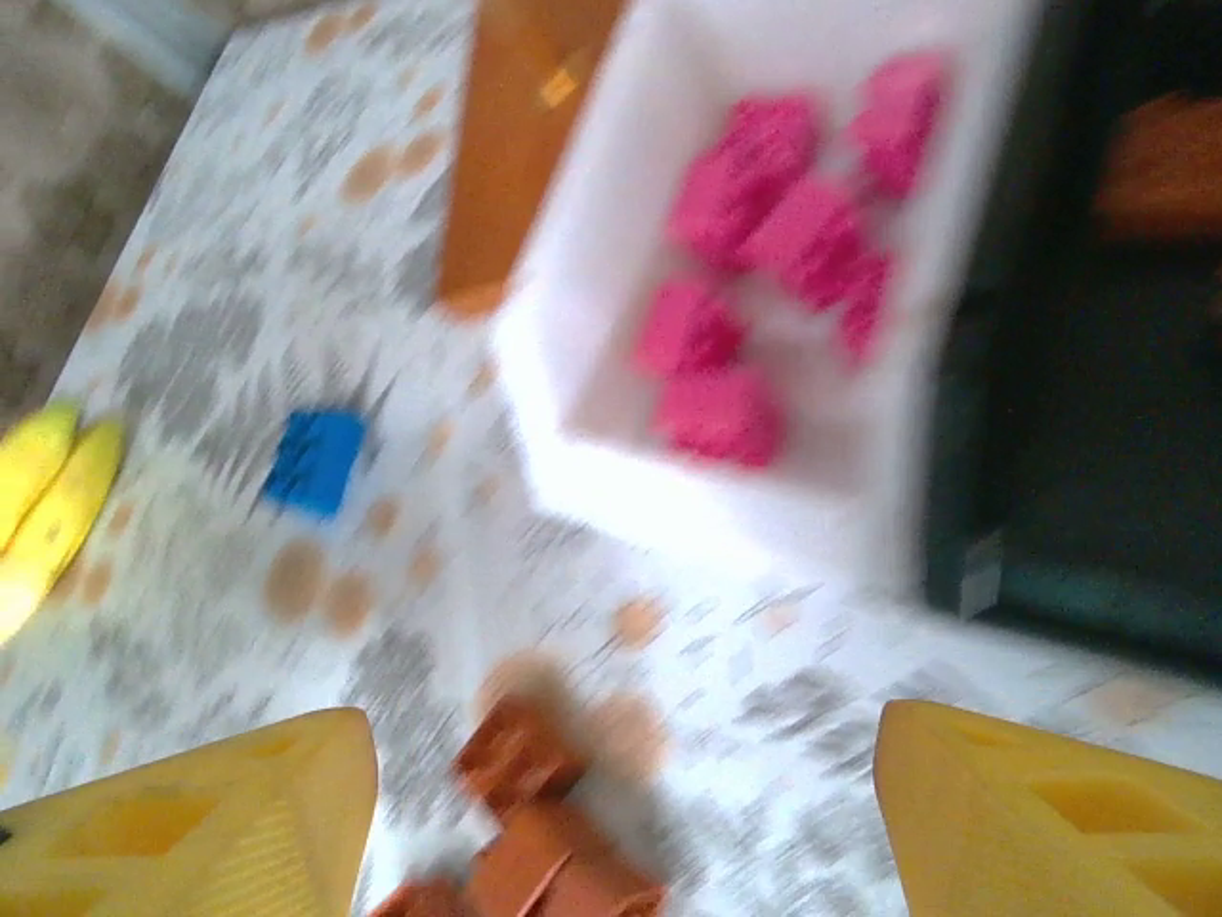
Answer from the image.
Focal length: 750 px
Reading the photo row by row from the bottom, which of the blue lego near column 319, row 447 or the orange-brown lego near column 516, row 763 would you reach first?
Answer: the orange-brown lego
To line the blue lego near column 319, row 447 up vertically with the orange-brown lego near column 516, row 763 in the picture, must the blue lego near column 319, row 447 slide to the right?
Answer: yes
If the camera had to face the blue lego near column 319, row 447 squarely, which way would it rotate, right or left?
Answer: left
If a function returns true when its first argument is nearer the camera, does `check(the blue lego near column 319, row 447, the orange-brown lego near column 516, row 763)` return true?
Answer: no
If a level laser beam moves downward across the image from its top, which of the blue lego near column 319, row 447 or the orange-brown lego near column 516, row 763 does it cross first?
Answer: the blue lego
If a point cloud filter discards everything nearer than a cutoff distance, which of the blue lego near column 319, row 447 or the orange-brown lego near column 516, row 763 could survive while the other is cut?
Answer: the blue lego
